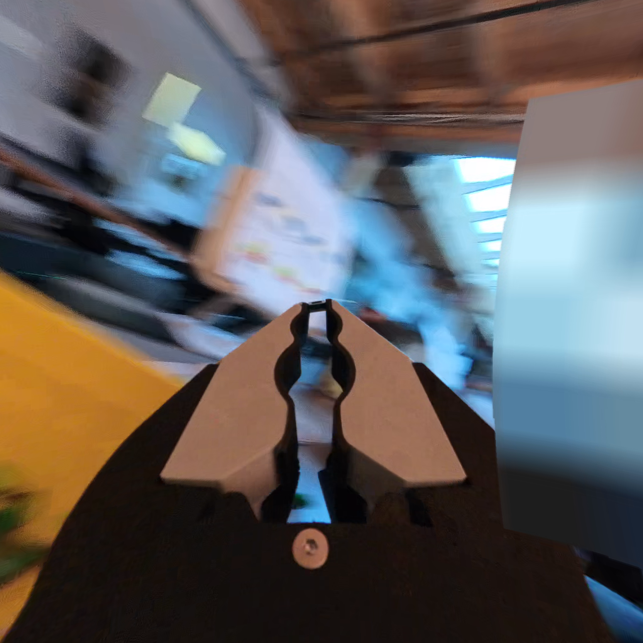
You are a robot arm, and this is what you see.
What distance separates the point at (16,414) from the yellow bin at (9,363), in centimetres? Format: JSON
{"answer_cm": 2.9}
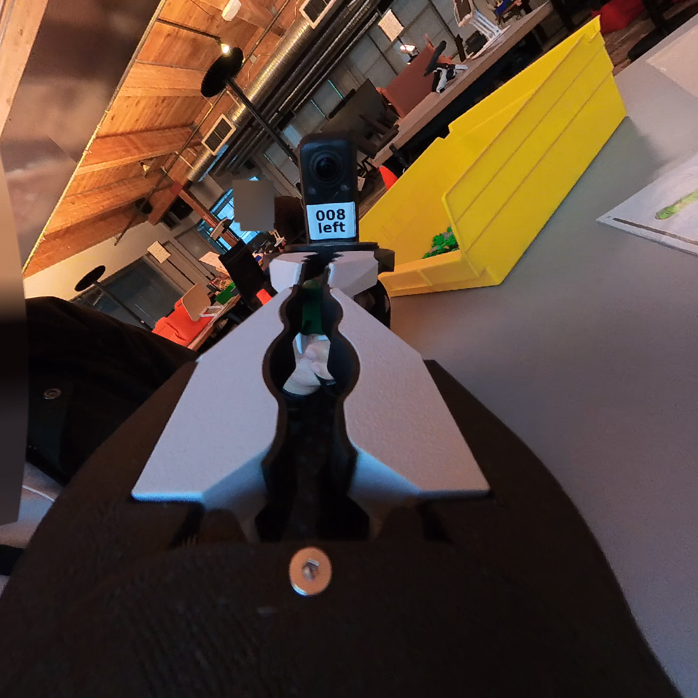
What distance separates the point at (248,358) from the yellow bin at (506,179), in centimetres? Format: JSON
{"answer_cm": 31.9}
